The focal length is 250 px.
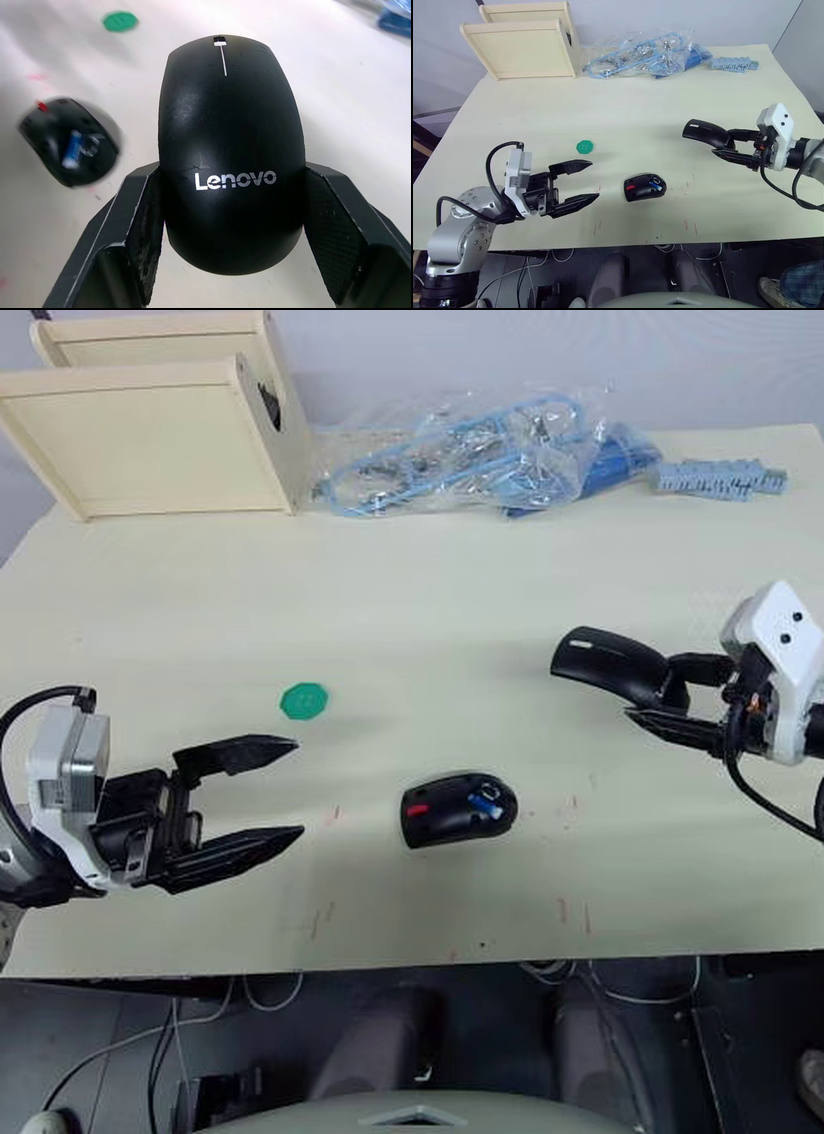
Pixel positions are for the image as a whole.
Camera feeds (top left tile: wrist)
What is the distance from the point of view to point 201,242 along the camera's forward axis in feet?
0.261

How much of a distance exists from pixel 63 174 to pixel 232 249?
179mm

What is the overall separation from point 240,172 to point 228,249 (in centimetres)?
2.5

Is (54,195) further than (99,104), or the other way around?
(99,104)

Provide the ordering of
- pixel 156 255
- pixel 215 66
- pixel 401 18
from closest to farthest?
pixel 156 255 → pixel 215 66 → pixel 401 18

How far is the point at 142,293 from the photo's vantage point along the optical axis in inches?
2.42

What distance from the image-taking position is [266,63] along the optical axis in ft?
0.331

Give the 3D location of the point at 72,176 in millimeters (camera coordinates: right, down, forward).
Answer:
(-109, 23, 205)

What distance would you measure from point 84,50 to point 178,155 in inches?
11.80

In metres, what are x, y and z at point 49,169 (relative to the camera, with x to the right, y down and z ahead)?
(-0.132, 0.017, 0.210)

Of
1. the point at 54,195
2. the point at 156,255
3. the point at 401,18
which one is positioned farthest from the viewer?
the point at 401,18

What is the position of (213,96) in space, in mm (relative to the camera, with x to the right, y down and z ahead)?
(4, -19, 87)

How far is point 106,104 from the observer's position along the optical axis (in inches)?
10.42

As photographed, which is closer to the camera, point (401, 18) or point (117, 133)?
point (117, 133)

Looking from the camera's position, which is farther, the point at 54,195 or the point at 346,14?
the point at 346,14

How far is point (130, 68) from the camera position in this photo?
296 mm

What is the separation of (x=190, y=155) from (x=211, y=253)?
3.2cm

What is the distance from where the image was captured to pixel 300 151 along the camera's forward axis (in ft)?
0.290

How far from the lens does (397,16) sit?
33.3cm

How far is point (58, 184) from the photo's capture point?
0.215 metres

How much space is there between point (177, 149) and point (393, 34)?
41.9 cm

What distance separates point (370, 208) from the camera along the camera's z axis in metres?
0.060

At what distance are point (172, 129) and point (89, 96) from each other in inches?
8.70
